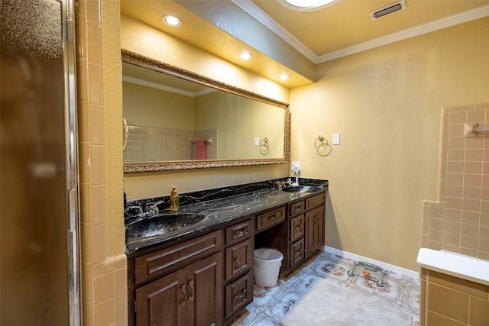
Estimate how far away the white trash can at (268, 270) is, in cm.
201.2
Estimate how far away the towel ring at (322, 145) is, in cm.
276.8
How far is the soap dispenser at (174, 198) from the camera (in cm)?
168.8
